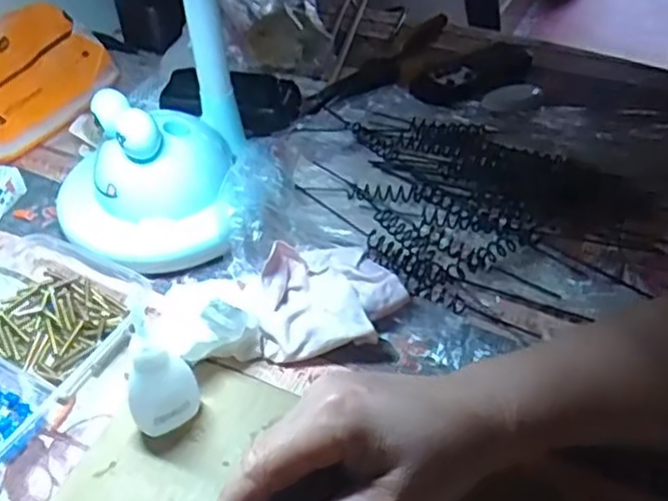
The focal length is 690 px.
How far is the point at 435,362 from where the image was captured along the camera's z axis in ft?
1.301

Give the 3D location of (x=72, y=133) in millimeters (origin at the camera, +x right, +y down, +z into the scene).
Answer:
(-214, -95, 560)

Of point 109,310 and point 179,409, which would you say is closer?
point 179,409

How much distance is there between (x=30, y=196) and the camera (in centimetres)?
52.4

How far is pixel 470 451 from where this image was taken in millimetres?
290

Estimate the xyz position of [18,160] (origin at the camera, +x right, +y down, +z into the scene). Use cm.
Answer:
(-26.3, -7.5, 57.0)

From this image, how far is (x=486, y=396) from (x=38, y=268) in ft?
1.019

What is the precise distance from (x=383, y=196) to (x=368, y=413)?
240 mm

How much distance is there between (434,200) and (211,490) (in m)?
0.254

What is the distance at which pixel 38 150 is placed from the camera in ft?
1.881

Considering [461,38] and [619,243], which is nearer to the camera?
[619,243]

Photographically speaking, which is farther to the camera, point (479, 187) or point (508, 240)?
point (479, 187)

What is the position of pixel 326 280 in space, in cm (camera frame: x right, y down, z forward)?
(-0.4, 1.8, 41.6)

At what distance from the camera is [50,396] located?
383mm

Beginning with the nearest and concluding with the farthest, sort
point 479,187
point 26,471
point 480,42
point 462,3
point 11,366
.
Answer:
point 26,471 → point 11,366 → point 479,187 → point 480,42 → point 462,3

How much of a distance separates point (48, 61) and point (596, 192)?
0.467m

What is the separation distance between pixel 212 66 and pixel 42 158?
0.649 ft

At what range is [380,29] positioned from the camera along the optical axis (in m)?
0.721

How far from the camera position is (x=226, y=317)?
370 millimetres

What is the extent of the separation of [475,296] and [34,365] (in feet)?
0.868

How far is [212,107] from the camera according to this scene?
1.573ft

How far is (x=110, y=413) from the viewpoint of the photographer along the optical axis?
37.6cm

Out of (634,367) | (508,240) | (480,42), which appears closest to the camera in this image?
(634,367)
